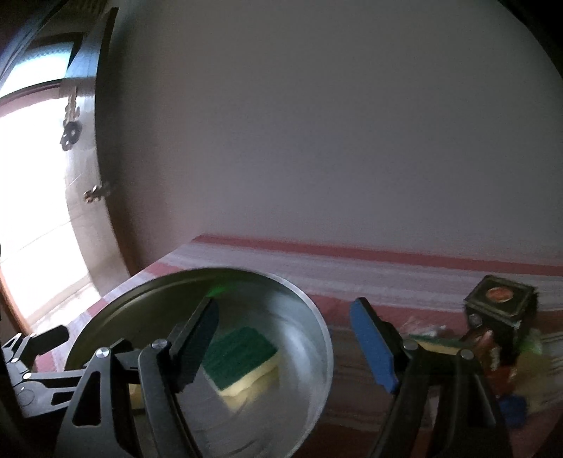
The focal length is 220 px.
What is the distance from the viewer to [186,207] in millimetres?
557

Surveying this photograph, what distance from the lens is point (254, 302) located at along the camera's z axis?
0.217 meters

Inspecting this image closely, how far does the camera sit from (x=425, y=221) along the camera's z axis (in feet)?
1.078

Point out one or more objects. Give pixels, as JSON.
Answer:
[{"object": "green-topped sponge", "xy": [243, 356]}, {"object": "dark box", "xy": [500, 299]}]

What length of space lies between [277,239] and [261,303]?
0.272 meters

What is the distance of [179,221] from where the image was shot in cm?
59.3

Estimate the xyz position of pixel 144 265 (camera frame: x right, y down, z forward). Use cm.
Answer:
(-55.8, 8.9, 74.5)

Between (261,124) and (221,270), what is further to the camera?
(261,124)

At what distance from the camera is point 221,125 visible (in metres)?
0.415

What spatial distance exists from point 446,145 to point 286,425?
0.421 meters

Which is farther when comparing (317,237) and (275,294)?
(317,237)

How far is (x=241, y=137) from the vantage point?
0.410 metres

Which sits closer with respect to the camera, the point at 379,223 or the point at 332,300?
the point at 332,300

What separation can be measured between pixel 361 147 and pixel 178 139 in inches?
17.58

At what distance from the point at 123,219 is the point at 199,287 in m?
0.651

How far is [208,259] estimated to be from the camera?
0.426 meters

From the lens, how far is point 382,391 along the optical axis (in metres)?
0.137

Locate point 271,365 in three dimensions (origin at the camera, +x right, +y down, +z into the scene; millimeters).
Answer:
(-11, 109, 172)
